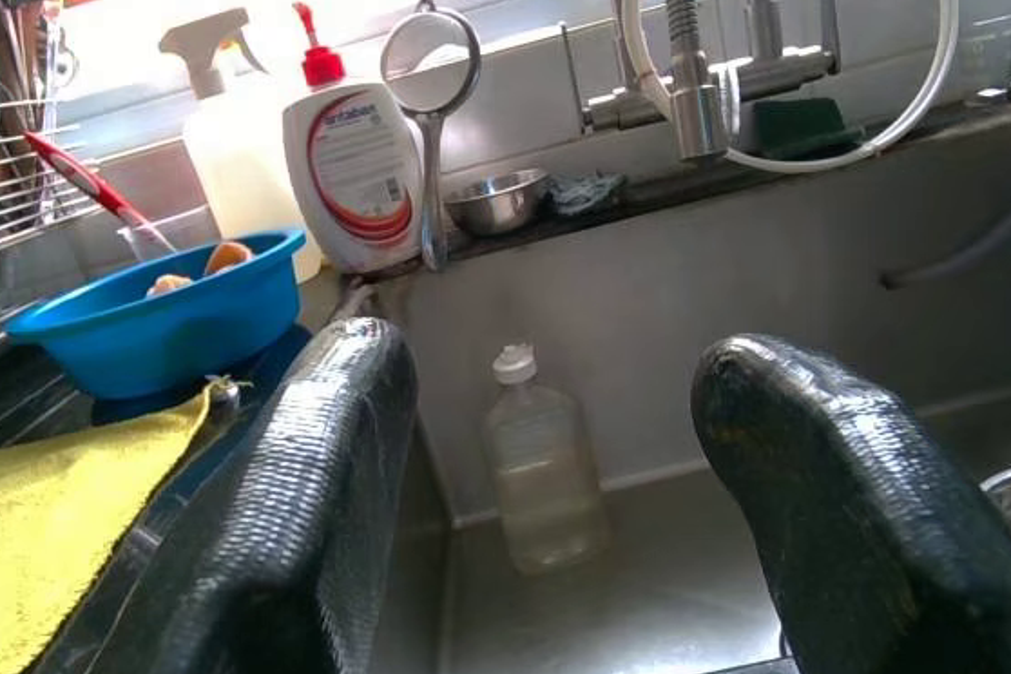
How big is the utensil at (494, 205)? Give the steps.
Physical size ≈ 7.3 cm
Endpoints: (453, 219), (546, 188)
Size in the image = √((546 - 453)² + (219 - 188)²) = 98 px
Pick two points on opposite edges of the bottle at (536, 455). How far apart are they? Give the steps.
Physical size ≈ 7.3 cm
Endpoints: (492, 466), (587, 444)
Size in the image = √((587 - 492)² + (466 - 444)²) = 98 px
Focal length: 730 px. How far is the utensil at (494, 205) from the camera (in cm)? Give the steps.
Distance = focal length × physical size / size in the image = 730 × 7.3 / 98 = 54.4 cm
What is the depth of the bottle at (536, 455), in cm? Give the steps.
Distance = focal length × physical size / size in the image = 730 × 7.3 / 98 = 54.4 cm
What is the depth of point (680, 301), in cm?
55.7
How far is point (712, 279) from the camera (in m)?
0.552
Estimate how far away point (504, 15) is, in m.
0.632
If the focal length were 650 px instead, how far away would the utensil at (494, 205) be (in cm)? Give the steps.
Distance = focal length × physical size / size in the image = 650 × 7.3 / 98 = 48.4 cm
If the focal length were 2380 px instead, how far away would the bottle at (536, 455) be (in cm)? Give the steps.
Distance = focal length × physical size / size in the image = 2380 × 7.3 / 98 = 177.3 cm
